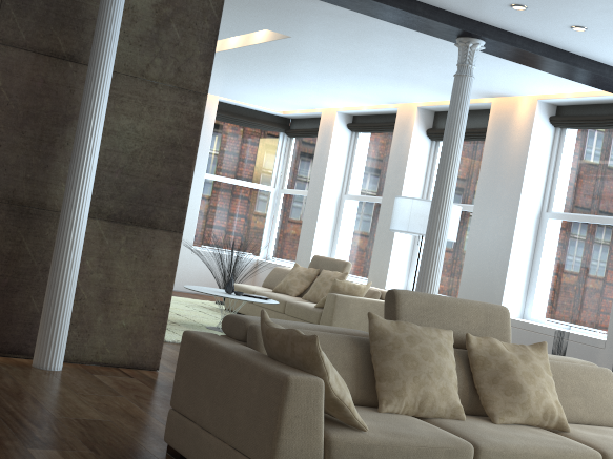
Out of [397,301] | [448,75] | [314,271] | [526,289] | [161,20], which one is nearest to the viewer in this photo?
[397,301]

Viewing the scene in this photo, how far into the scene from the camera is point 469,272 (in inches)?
415

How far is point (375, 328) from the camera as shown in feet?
14.7

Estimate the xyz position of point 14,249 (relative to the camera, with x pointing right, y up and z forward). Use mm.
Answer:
(-1915, -132, 5989)

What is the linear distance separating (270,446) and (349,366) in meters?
0.91

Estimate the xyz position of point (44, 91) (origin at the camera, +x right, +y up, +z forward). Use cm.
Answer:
(-172, 91, 601)

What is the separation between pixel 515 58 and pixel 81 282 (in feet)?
13.3

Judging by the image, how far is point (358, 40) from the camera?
8.60 m

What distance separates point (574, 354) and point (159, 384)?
184 inches

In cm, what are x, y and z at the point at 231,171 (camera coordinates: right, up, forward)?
(-118, 92, 1471)

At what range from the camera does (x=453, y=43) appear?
814cm

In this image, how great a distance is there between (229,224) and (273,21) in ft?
21.9

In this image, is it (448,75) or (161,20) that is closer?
(161,20)

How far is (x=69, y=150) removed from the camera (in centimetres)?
613

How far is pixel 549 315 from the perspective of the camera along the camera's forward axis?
993 centimetres

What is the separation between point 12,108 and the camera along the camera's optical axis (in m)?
5.91

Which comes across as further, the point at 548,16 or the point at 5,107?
the point at 548,16

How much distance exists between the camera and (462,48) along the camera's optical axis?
7.47 metres

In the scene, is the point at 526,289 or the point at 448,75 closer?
the point at 448,75

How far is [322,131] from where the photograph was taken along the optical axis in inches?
537

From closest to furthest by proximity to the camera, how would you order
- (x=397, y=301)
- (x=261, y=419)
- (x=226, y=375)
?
(x=261, y=419) → (x=226, y=375) → (x=397, y=301)

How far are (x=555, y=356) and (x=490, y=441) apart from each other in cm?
145

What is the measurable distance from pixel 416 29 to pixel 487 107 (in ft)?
12.6
